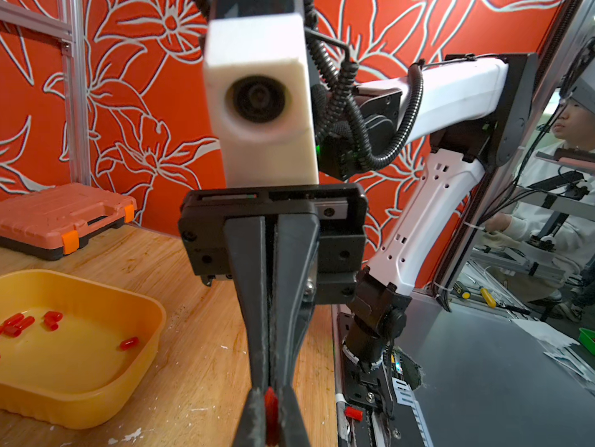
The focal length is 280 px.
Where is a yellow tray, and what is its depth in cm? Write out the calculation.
Pixel: (63, 377)
Endpoints: (9, 411), (48, 271)
Apparent size = sqrt((48 - 9)**2 + (411 - 271)**2) = 145 px
Real size ~ 18.7 cm
Distance = focal length * real size / apparent size = 280 * 18.7 / 145 = 36.1 cm
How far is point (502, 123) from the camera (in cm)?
33.2
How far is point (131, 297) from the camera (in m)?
0.417
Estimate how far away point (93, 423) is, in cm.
30.4
